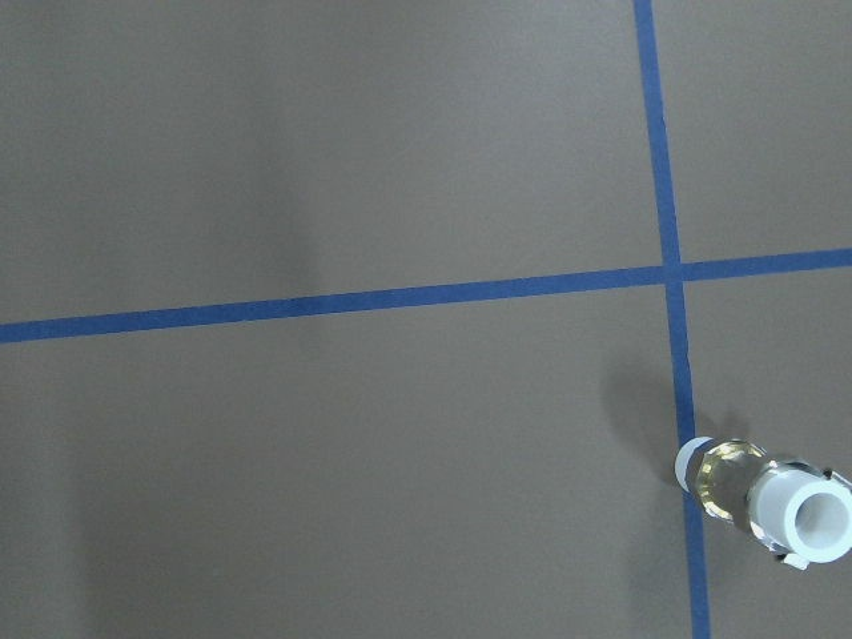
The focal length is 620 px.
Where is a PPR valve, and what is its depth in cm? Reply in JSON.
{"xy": [782, 499], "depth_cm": 25.1}
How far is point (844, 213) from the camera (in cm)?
34.2
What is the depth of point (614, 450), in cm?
33.9
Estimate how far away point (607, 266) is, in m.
0.34
